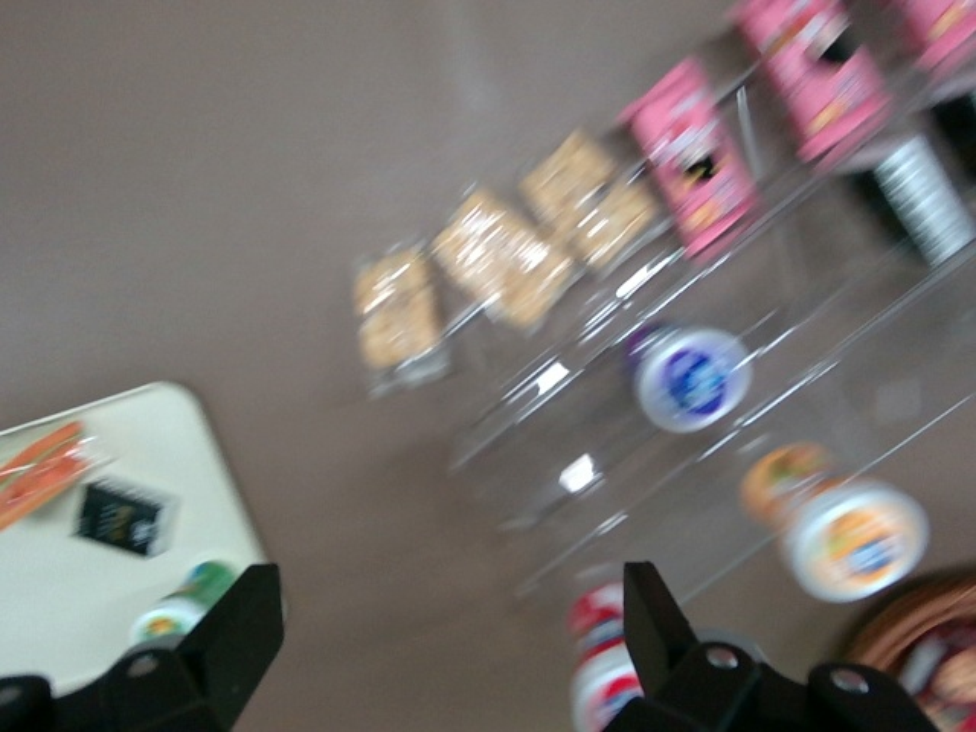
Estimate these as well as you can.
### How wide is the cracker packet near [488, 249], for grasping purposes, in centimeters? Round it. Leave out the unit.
8

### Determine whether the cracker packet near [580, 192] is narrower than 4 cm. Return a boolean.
false

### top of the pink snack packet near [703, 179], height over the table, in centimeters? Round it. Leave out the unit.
7

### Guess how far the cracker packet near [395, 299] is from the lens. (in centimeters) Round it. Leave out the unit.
47

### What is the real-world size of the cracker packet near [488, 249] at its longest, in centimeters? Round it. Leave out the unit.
11

